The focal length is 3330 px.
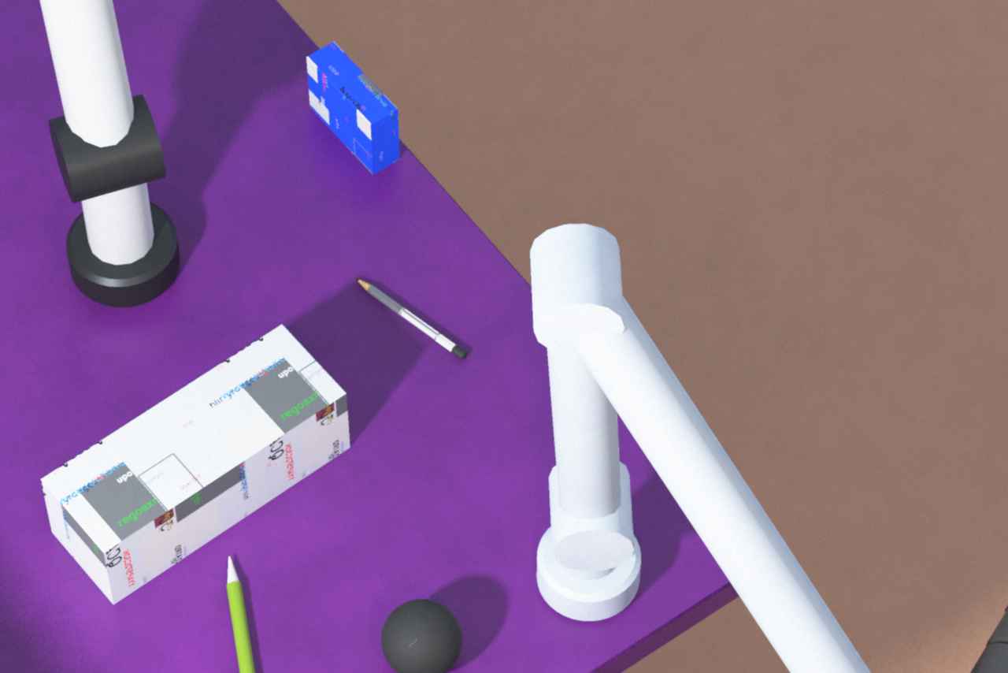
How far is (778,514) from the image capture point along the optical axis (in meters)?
3.41

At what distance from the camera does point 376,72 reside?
12.236ft

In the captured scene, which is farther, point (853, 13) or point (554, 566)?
point (853, 13)

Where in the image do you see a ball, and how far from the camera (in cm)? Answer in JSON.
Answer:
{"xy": [421, 637], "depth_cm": 229.4}

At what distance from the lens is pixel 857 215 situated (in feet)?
11.88

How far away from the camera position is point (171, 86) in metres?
2.63

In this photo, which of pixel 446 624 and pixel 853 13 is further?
pixel 853 13

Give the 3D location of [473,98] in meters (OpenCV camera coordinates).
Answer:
(-0.034, -0.264, 3.709)

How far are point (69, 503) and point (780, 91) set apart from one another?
156.4 centimetres

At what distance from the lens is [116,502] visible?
233.2 centimetres

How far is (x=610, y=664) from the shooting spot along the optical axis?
92.51 inches

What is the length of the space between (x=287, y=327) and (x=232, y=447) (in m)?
0.17

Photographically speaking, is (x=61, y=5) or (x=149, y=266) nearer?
(x=61, y=5)

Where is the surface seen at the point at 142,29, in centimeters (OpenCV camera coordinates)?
(-28.9, -24.5, 266.8)

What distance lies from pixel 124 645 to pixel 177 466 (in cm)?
13.2

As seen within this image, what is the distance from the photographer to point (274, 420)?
237.0cm

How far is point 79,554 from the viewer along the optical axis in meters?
2.37

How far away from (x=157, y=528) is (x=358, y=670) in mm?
172
